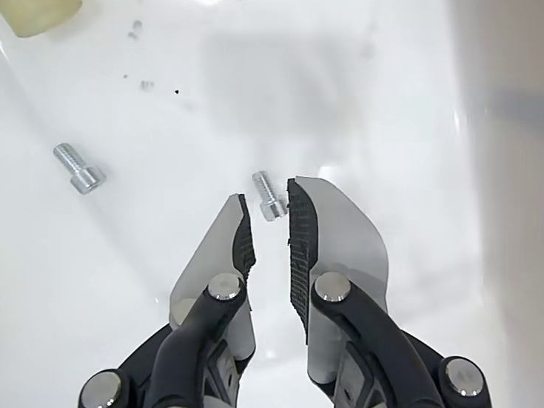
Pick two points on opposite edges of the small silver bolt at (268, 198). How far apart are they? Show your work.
Actual size ≈ 2.5 cm
Opposite edges: (256, 172), (278, 217)
Size in the image = √((278 - 256)² + (217 - 172)²) = 50 px
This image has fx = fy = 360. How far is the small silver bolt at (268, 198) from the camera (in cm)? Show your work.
Depth = focal length · actual size / size in the image = 360 · 2.5 / 50 = 18.0 cm
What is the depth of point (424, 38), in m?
0.145
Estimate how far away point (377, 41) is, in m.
0.144
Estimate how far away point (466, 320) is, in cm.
22.0
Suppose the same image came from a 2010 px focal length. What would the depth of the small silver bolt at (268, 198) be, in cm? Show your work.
Depth = focal length · actual size / size in the image = 2010 · 2.5 / 50 = 100.5 cm
